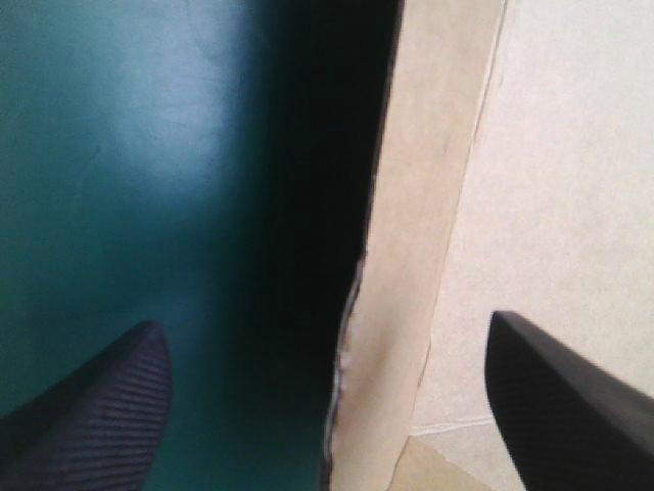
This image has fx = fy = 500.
[request] How far from the camera would you say the surface at (458, 263) is?
[reply] 0.185 m
[request] Could you work out the distance between the surface at (504, 231) and the surface at (458, 263)?
[reply] 0.023 m
[request] Which has the lower depth value, the surface at (585, 320) or the surface at (504, 231)?
[reply] the surface at (504, 231)
